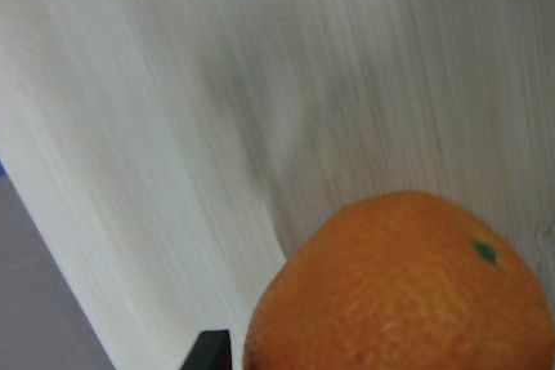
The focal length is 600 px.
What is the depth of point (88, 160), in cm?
17.0
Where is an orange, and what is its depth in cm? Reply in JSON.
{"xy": [406, 324], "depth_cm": 12.1}
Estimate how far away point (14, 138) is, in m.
0.167
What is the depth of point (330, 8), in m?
0.150
